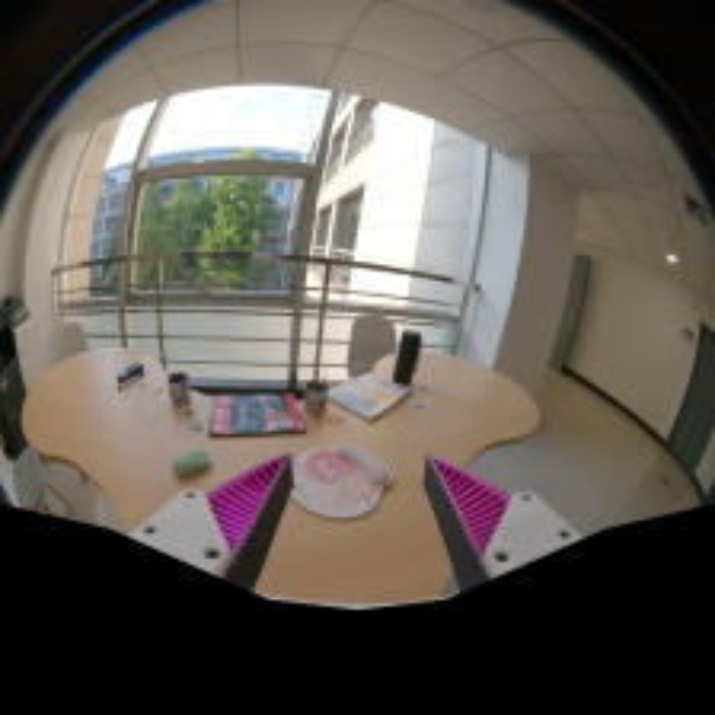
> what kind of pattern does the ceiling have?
it has a grid of lines between big panels.
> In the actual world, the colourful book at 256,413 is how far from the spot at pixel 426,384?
About 69.5 cm
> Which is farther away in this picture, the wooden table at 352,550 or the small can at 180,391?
The small can
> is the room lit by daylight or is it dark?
it's lit by daylight coming through the window.
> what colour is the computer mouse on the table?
light green
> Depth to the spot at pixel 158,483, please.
About 44.8 cm
